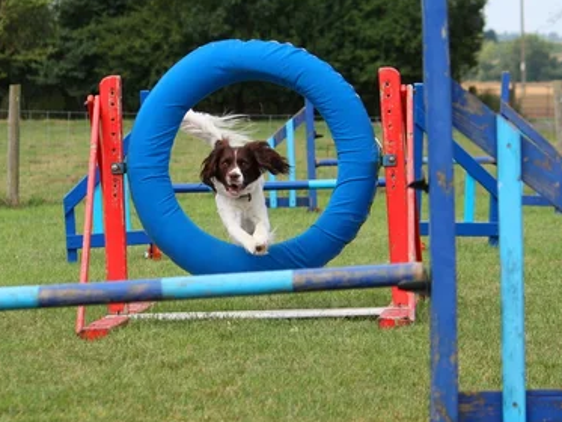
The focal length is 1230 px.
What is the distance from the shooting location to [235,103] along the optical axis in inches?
1427

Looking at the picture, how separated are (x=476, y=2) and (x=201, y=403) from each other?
114ft

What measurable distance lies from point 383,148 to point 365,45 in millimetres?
32110

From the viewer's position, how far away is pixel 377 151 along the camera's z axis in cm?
671

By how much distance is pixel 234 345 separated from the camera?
234 inches

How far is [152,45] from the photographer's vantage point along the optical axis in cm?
3758

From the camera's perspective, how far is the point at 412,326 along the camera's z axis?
256 inches

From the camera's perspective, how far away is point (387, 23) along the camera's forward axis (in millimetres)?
38283

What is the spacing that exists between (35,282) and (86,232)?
5.34ft

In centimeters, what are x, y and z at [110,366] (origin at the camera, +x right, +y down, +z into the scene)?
(-76, 69, 549)

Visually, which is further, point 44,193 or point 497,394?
point 44,193

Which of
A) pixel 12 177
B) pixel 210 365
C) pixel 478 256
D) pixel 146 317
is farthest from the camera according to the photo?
pixel 12 177

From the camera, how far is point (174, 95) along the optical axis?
6.64 metres

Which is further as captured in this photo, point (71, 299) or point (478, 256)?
point (478, 256)

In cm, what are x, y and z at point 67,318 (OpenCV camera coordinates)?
(-118, 59, 681)

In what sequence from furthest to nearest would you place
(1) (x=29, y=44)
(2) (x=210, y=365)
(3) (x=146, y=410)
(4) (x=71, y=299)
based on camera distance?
(1) (x=29, y=44) → (2) (x=210, y=365) → (3) (x=146, y=410) → (4) (x=71, y=299)

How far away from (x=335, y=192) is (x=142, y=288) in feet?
10.0

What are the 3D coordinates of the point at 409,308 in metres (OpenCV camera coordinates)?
(0.69, 0.52, 6.65)

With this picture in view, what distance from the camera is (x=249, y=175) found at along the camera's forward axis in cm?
713

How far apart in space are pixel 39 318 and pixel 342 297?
1.86 metres

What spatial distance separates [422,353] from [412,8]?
111 feet

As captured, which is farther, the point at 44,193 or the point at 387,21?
the point at 387,21

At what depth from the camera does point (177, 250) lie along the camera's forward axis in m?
6.56
